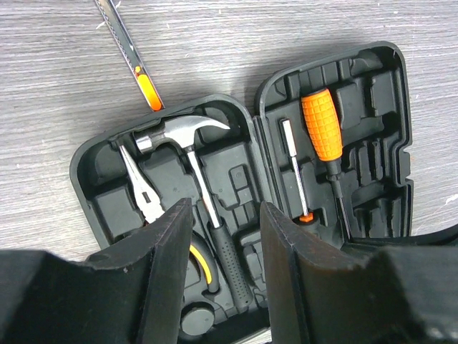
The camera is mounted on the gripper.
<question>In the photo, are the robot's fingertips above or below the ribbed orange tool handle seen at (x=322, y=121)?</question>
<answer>below</answer>
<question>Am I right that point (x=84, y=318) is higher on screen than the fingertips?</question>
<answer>nope</answer>
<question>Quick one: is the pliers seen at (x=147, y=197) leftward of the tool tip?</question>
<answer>yep</answer>
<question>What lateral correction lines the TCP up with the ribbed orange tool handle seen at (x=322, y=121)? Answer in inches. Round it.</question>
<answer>3 to the right</answer>
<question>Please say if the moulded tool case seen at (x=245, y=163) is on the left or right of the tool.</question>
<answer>right</answer>
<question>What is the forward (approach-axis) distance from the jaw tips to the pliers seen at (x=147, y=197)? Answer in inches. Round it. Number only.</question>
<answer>2</answer>
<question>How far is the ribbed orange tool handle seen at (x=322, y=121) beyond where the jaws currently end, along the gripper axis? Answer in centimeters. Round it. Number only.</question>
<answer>11</answer>
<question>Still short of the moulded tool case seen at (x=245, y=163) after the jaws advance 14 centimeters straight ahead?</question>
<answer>nope</answer>
